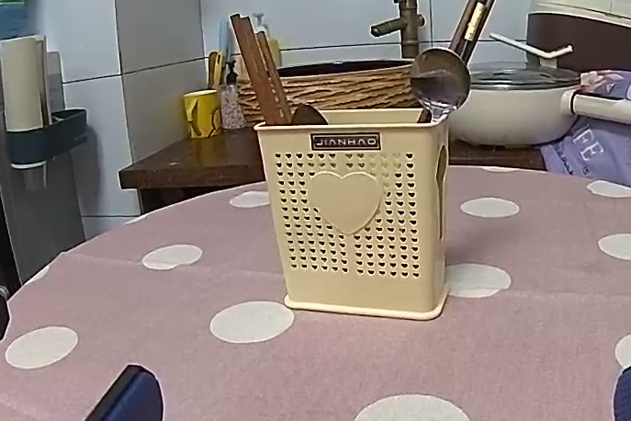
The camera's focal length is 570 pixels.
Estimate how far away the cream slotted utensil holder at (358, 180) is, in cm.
45.3
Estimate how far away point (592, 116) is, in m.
0.90
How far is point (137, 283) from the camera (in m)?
0.53
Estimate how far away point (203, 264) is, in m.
0.57
